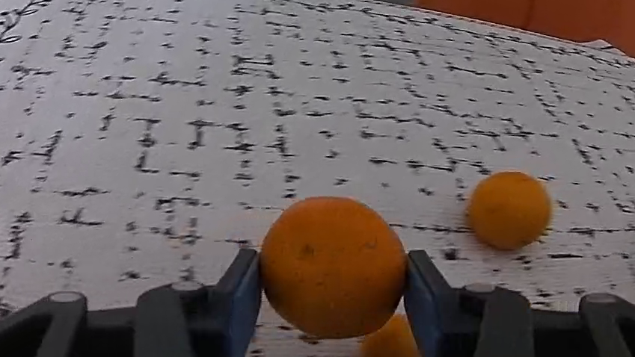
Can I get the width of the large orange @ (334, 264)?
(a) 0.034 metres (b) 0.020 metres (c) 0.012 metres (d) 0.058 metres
a
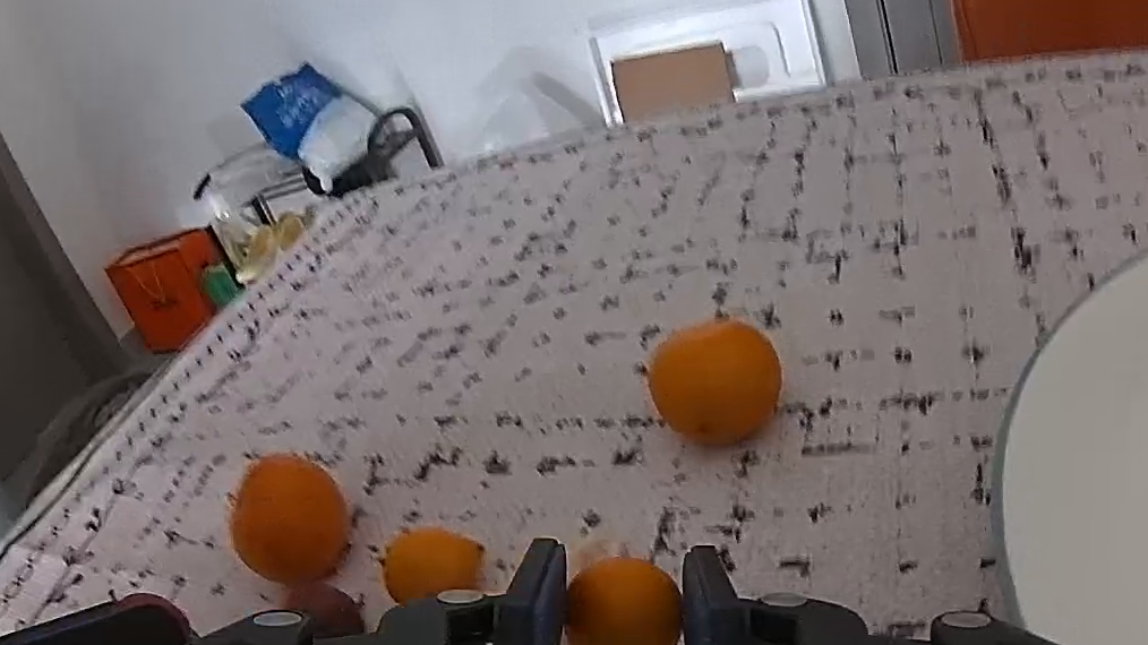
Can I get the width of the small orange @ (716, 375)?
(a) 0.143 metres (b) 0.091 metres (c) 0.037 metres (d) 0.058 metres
c
